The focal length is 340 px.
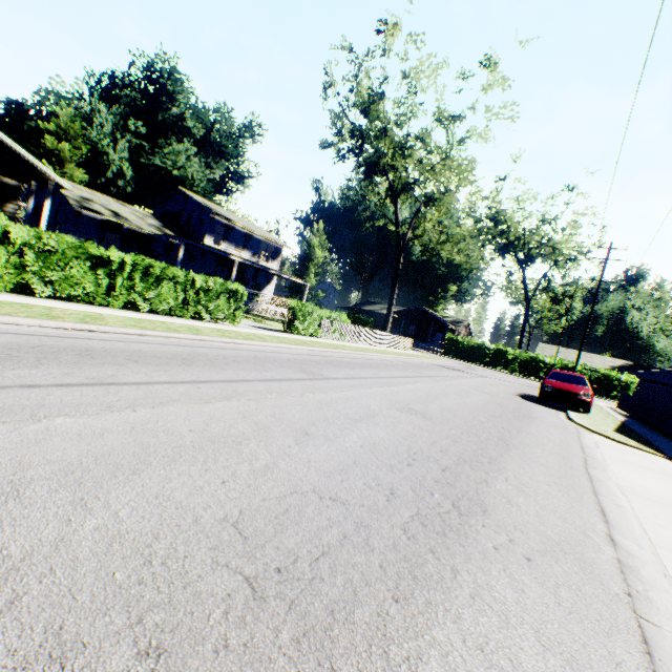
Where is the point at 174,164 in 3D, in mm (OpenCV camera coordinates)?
(-19098, -20342, 39812)

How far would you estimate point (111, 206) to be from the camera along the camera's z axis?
1047 inches

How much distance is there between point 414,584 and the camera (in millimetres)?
2047

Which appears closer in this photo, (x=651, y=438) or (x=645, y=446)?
(x=645, y=446)

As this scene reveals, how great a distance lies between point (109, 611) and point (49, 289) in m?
10.3

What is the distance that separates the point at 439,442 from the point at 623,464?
4.47 meters

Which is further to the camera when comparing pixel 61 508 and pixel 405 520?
pixel 405 520

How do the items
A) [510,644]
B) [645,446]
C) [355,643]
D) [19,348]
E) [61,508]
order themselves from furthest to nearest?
[645,446], [19,348], [61,508], [510,644], [355,643]

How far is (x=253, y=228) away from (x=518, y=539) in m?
37.5

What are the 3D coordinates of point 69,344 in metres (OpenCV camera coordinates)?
(-4.37, 0.15, 5.51)

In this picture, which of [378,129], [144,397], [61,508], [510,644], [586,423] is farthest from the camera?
[378,129]

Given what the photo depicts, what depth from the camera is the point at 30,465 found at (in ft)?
7.43

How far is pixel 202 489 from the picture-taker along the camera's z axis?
2.47 metres

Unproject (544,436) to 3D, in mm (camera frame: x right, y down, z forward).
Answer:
(4706, 2264, 7586)

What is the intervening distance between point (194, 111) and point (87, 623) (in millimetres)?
56379

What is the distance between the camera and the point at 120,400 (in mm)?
3727

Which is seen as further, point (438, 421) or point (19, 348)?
point (438, 421)

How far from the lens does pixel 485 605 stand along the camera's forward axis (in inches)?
79.5

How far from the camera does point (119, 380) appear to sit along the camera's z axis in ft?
14.3

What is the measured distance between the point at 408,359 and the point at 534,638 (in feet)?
67.0

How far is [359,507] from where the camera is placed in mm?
2750

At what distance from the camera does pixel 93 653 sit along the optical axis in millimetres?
1279

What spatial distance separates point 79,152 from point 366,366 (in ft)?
134
